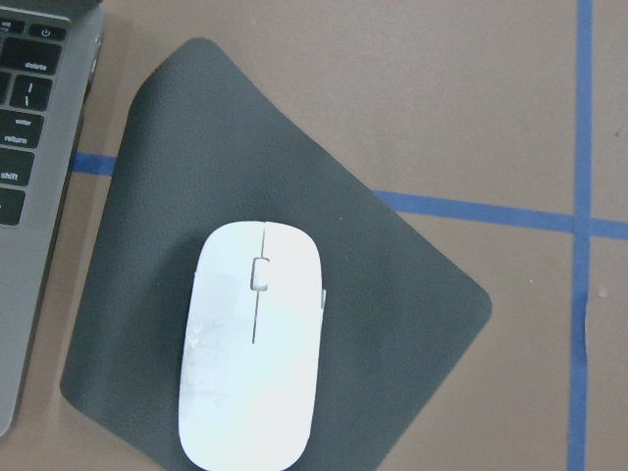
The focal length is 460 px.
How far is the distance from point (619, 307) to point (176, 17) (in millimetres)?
283

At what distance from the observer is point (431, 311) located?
23.1cm

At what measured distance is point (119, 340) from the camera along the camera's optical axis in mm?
210

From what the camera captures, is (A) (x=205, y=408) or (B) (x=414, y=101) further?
(B) (x=414, y=101)

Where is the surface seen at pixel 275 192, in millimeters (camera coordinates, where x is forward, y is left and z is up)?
(231, 20, 23)

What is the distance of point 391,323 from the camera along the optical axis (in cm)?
22.8

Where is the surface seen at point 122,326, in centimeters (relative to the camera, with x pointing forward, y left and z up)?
(21.1, 8.9, -4.1)

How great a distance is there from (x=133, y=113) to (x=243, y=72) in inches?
2.35

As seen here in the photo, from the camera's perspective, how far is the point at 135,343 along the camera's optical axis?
211 millimetres

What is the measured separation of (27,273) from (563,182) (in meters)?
0.28

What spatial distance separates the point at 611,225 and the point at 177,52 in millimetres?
252

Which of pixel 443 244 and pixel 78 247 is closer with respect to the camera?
pixel 78 247

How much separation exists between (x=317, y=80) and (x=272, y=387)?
0.513 ft

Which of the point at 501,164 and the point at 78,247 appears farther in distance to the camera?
the point at 501,164

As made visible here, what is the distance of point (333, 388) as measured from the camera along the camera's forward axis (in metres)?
0.22

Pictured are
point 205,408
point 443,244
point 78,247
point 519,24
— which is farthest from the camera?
point 519,24

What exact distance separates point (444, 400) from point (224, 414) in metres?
0.11

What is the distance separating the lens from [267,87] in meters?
0.24

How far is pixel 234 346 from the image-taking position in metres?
0.20

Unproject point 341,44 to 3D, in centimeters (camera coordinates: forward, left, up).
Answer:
(24.7, -1.5, 10.5)

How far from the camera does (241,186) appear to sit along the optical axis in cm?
22.9

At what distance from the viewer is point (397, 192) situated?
239 millimetres

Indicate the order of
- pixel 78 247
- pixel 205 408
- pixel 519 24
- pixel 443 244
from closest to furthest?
pixel 205 408
pixel 78 247
pixel 443 244
pixel 519 24
